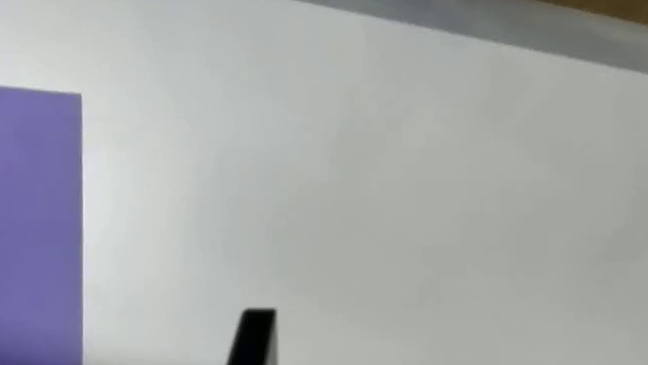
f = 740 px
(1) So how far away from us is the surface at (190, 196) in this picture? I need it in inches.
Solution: About 21 in.
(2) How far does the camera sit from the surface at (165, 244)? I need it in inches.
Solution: About 21 in.
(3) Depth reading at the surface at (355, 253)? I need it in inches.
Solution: About 22 in.
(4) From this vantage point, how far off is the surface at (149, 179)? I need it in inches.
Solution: About 21 in.
